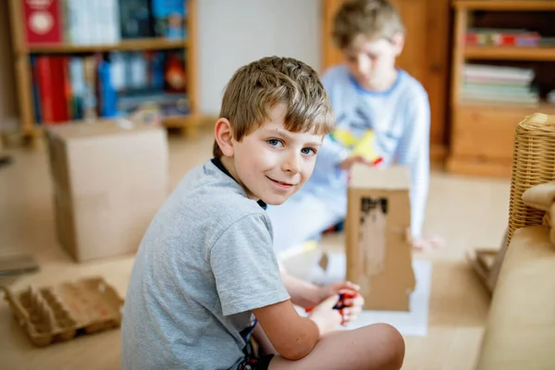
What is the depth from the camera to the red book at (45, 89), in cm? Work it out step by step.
Edges: (42, 56), (47, 123)
Real size parallel to the image plane ≈ 29.8 cm
Size in pixels = √((47 - 42)² + (123 - 56)²) = 67 px
Focal length ≈ 690 px
Depth = focal length × real size / size in pixels = 690 × 29.8 / 67 = 306.9 cm
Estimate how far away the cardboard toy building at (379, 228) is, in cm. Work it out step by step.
Edges: (377, 167), (379, 309)
Real size parallel to the image plane ≈ 33.4 cm
Size in pixels = √((379 - 377)² + (309 - 167)²) = 142 px
Depth = focal length × real size / size in pixels = 690 × 33.4 / 142 = 162.3 cm
